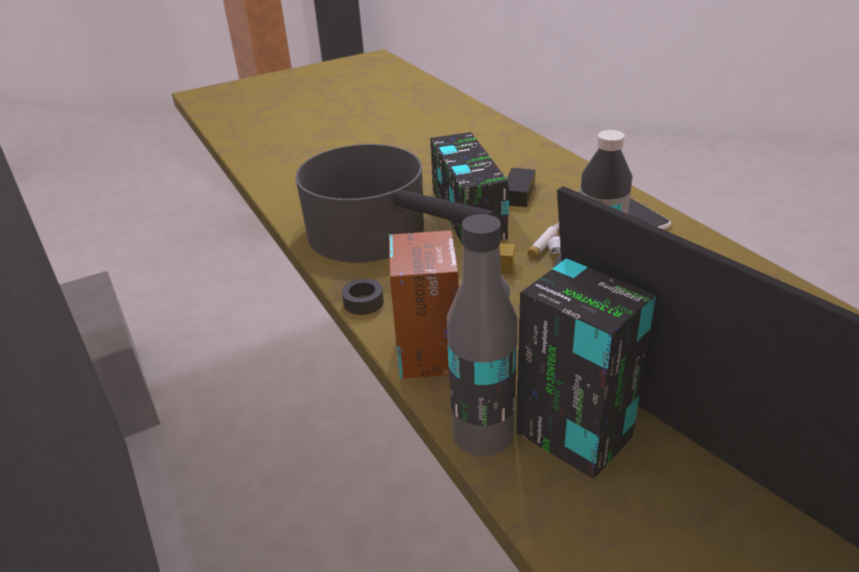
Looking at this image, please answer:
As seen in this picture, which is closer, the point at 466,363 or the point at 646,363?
the point at 466,363

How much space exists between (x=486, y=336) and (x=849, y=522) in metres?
0.316

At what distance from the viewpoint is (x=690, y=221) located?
989 mm

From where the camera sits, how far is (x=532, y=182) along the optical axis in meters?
1.074

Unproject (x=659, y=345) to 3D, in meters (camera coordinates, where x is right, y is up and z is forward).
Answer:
(0.202, -0.052, 0.624)

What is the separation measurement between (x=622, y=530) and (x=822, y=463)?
16.2cm

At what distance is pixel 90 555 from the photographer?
83.0cm

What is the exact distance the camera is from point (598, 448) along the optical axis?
609 mm

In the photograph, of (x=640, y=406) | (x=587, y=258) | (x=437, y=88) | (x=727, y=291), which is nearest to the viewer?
(x=727, y=291)

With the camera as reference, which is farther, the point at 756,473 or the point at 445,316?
the point at 445,316

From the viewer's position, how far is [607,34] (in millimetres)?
3207

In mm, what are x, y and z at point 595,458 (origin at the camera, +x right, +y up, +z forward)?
(143, -149, 616)

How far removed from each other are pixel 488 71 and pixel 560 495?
3.078 metres

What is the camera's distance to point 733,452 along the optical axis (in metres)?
0.623

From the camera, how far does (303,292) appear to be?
247.0 centimetres

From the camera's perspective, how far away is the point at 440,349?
732mm

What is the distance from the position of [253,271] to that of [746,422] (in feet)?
7.250
